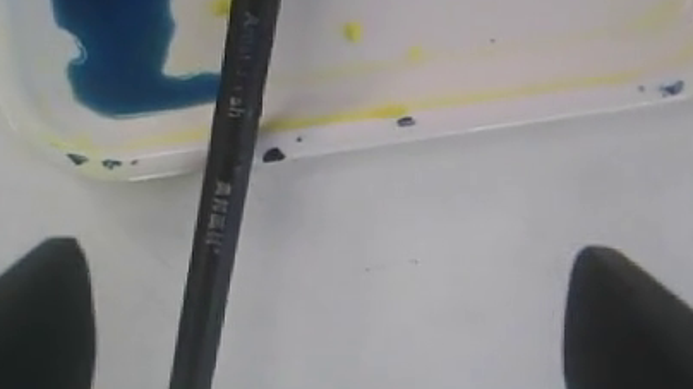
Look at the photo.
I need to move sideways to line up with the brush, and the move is 27 mm left.
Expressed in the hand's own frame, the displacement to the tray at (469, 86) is 39 mm right, 2 mm up and 115 mm forward.
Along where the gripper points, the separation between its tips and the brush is 96 mm.
